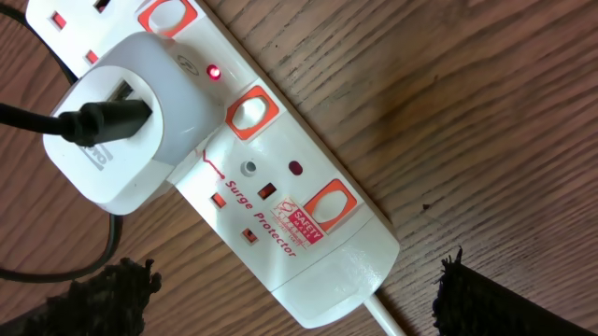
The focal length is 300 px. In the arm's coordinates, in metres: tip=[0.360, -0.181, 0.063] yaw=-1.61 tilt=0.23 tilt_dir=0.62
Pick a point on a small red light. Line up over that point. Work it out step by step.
Small red light: pixel (215, 74)
Spot straight below the gripper: (310, 218)
Gap right in the image ≈ -0.043 m
Gap up in the image ≈ 0.063 m
Image right, in the arm's axes = (cos(yaw), sin(yaw)) = (cos(-1.61), sin(-1.61)) = (-0.039, -0.999)
Image up, in the arm's axes = (-sin(yaw), cos(yaw)) = (0.999, -0.039)
Move = gap right × image right + gap up × image up = -0.043 × (-0.039, -0.999) + 0.063 × (0.999, -0.039) = (0.065, 0.040) m
New position = tip + move = (0.360, -0.181) + (0.065, 0.040) = (0.425, -0.141) m
Distance to move = √(0.065² + 0.040²) = 0.076 m
Lined up already (within 0.02 m)? 0.076 ≥ 0.02, so no
